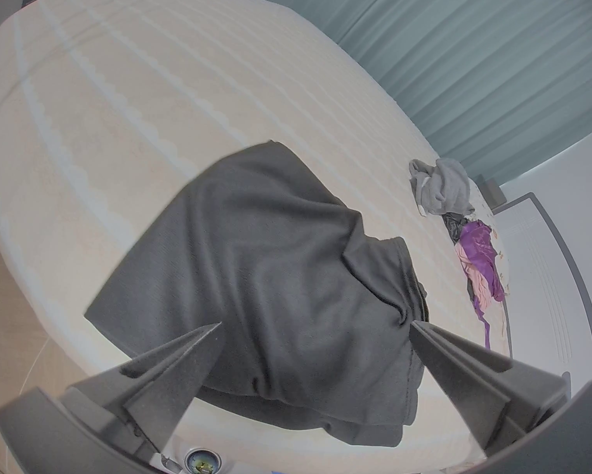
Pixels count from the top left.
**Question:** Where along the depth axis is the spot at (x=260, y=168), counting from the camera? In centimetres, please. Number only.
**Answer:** 17.2

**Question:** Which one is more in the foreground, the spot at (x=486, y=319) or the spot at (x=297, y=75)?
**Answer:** spot at (x=297, y=75)

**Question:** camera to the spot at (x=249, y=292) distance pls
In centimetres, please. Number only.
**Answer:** 14.0

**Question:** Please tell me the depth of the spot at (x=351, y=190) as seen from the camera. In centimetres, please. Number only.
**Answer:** 28.4

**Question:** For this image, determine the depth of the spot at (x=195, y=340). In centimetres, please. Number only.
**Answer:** 8.0

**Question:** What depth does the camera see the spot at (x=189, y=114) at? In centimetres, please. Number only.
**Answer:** 18.4

